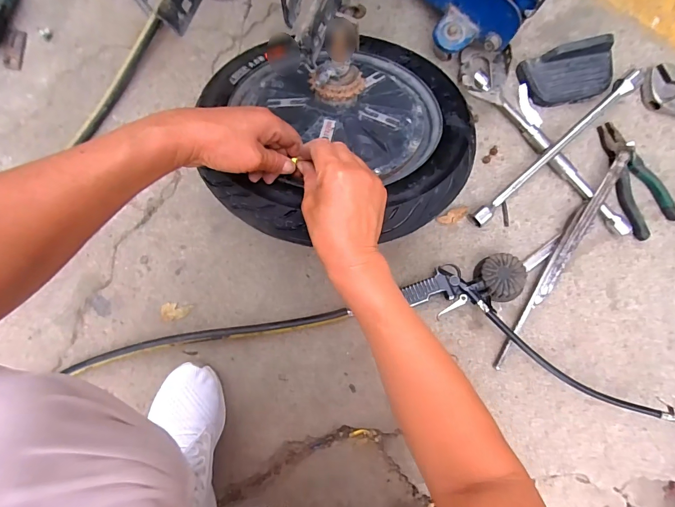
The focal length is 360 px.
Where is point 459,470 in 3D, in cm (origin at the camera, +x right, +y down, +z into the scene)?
(10.1, 18.0, 29.6)

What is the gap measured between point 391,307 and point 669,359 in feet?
1.899

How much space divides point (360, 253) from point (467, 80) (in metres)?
0.396

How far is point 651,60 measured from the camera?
23.39 inches

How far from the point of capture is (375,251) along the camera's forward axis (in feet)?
1.093

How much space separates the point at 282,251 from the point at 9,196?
36.7 centimetres

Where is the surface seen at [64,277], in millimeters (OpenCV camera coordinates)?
(-419, 37, 549)

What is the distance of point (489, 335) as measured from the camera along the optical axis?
1.877ft

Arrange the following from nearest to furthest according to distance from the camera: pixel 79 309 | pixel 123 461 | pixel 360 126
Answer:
pixel 123 461 < pixel 360 126 < pixel 79 309

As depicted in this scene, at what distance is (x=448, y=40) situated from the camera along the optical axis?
20.93 inches

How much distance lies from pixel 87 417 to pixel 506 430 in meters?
0.596

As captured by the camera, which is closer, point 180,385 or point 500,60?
point 180,385

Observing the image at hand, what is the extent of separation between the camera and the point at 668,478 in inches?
23.02

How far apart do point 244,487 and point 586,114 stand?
0.795 m

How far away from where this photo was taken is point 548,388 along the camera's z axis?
579 millimetres

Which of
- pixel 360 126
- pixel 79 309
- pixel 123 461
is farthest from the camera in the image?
pixel 79 309

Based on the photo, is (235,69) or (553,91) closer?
(235,69)

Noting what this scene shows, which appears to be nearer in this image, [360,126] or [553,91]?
[360,126]

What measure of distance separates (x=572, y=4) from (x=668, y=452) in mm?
754

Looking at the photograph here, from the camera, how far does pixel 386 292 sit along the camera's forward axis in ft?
1.066

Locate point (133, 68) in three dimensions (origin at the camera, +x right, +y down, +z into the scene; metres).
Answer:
(-0.320, -0.290, 0.560)

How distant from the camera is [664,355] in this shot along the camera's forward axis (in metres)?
0.587

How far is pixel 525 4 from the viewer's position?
1.559 ft
